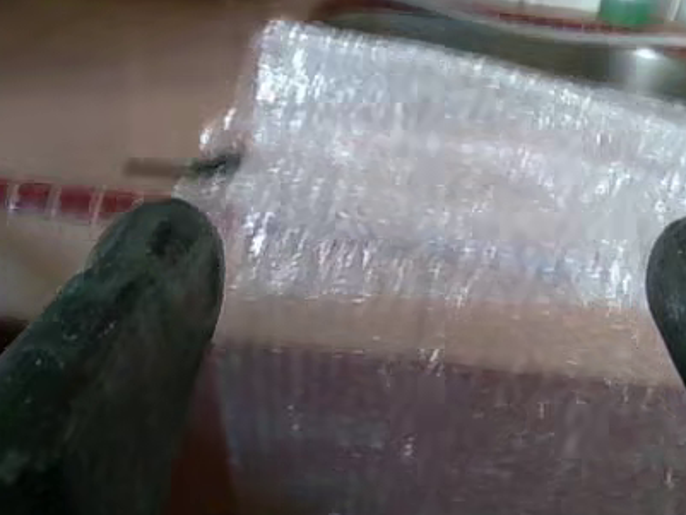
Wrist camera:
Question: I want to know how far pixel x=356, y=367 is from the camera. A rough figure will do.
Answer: The depth is 14 inches.

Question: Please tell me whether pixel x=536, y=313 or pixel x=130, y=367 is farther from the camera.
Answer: Pixel x=536, y=313.

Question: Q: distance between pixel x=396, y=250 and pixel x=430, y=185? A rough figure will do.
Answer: Roughly 2 inches in a straight line.

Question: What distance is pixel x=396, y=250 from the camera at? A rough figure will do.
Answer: Around 13 inches.

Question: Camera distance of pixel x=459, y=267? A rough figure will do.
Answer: Its depth is about 12 inches.

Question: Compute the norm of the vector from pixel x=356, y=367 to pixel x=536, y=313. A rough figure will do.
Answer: 4 inches or so.

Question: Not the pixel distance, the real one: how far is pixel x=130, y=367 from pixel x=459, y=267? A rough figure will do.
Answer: Looks like 10 inches.

